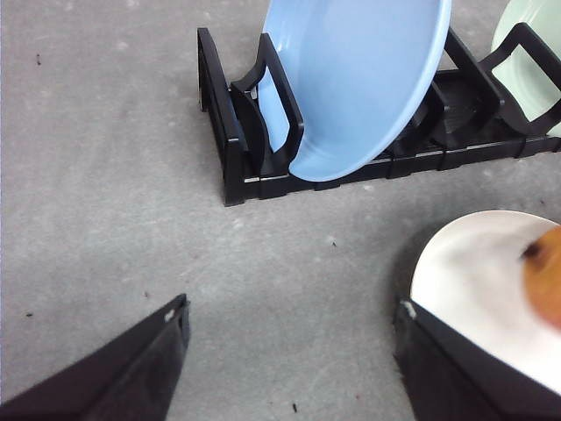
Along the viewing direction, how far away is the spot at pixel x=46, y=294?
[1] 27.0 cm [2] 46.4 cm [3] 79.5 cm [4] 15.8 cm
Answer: [1] 27.0 cm
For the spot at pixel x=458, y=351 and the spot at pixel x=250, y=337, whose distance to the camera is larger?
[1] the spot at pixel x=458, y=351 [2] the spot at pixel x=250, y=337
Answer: [2] the spot at pixel x=250, y=337
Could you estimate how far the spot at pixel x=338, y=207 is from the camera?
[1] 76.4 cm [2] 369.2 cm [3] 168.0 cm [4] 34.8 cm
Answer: [4] 34.8 cm
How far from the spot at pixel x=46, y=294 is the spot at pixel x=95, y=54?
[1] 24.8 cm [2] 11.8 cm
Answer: [1] 24.8 cm
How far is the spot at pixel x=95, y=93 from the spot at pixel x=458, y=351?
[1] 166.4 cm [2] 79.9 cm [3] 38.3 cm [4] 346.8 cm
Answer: [3] 38.3 cm
